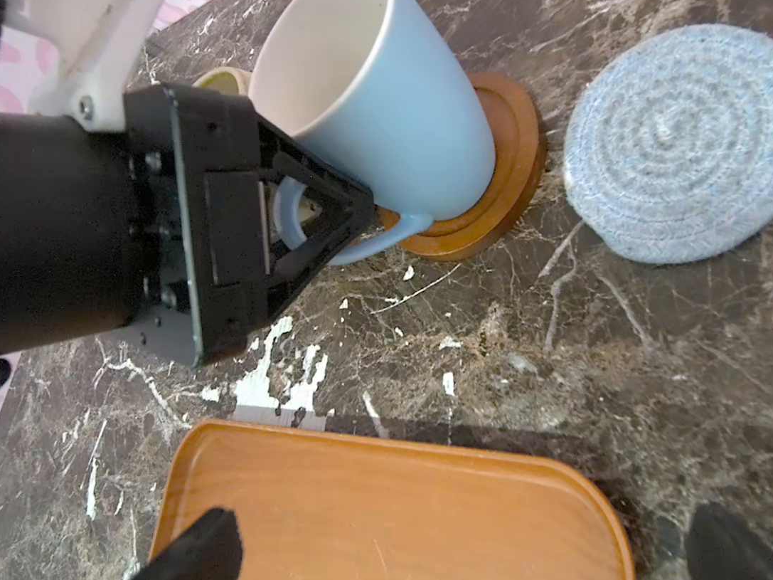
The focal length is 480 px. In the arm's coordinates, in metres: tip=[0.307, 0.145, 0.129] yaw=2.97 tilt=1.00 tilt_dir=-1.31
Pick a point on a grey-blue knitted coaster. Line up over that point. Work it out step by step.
Grey-blue knitted coaster: pixel (690, 143)
Going straight down, the gripper lands at: (611, 506)
Gap right in the picture ≈ 0.050 m
Gap up in the picture ≈ 0.134 m
Picture right, in the arm's axes = (cos(yaw), sin(yaw)) = (cos(2.97), sin(2.97)) = (-0.985, 0.171)
Picture up, in the arm's axes = (-sin(yaw), cos(yaw)) = (-0.171, -0.985)
Move = gap right × picture right + gap up × picture up = 0.050 × (-0.985, 0.171) + 0.134 × (-0.171, -0.985) = (-0.072, -0.123) m
New position = tip + move = (0.307, 0.145) + (-0.072, -0.123) = (0.235, 0.022) m
Length of the move = √((-0.072)² + (-0.123)²) = 0.143 m
Lined up before the move (within 0.02 m)? 0.143 ≥ 0.02, so no
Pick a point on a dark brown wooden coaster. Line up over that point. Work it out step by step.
Dark brown wooden coaster: pixel (508, 180)
Going straight down, the gripper lands at: (611, 506)
Gap right in the picture ≈ -0.035 m
Gap up in the picture ≈ 0.143 m
Picture right, in the arm's axes = (cos(yaw), sin(yaw)) = (cos(2.97), sin(2.97)) = (-0.985, 0.171)
Picture up, in the arm's axes = (-sin(yaw), cos(yaw)) = (-0.171, -0.985)
Move = gap right × picture right + gap up × picture up = -0.035 × (-0.985, 0.171) + 0.143 × (-0.171, -0.985) = (0.010, -0.147) m
New position = tip + move = (0.307, 0.145) + (0.010, -0.147) = (0.317, -0.002) m
Length of the move = √(0.010² + (-0.147)²) = 0.147 m
Lined up before the move (within 0.02 m)? 0.147 ≥ 0.02, so no
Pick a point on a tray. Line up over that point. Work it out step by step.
Tray: pixel (409, 571)
Going straight down, the gripper lands at: (611, 506)
Gap right in the picture ≈ -0.102 m
Gap up in the picture ≈ -0.028 m
Picture right, in the arm's axes = (cos(yaw), sin(yaw)) = (cos(2.97), sin(2.97)) = (-0.985, 0.171)
Picture up, in the arm's axes = (-sin(yaw), cos(yaw)) = (-0.171, -0.985)
Move = gap right × picture right + gap up × picture up = -0.102 × (-0.985, 0.171) + (-0.028) × (-0.171, -0.985) = (0.105, 0.010) m
New position = tip + move = (0.307, 0.145) + (0.105, 0.010) = (0.412, 0.155) m
Length of the move = √(0.105² + 0.010²) = 0.105 m
Lined up before the move (within 0.02 m)? 0.105 ≥ 0.02, so no
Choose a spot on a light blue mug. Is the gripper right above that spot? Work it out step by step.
Light blue mug: pixel (372, 91)
Going straight down, the gripper lands at: (611, 506)
Gap right in the picture ≈ -0.042 m
Gap up in the picture ≈ 0.131 m
Picture right, in the arm's axes = (cos(yaw), sin(yaw)) = (cos(2.97), sin(2.97)) = (-0.985, 0.171)
Picture up, in the arm's axes = (-sin(yaw), cos(yaw)) = (-0.171, -0.985)
Move = gap right × picture right + gap up × picture up = -0.042 × (-0.985, 0.171) + 0.131 × (-0.171, -0.985) = (0.019, -0.136) m
New position = tip + move = (0.307, 0.145) + (0.019, -0.136) = (0.326, 0.009) m
Length of the move = √(0.019² + (-0.136)²) = 0.137 m
Lined up (within 0.02 m)? 0.137 ≥ 0.02, so no
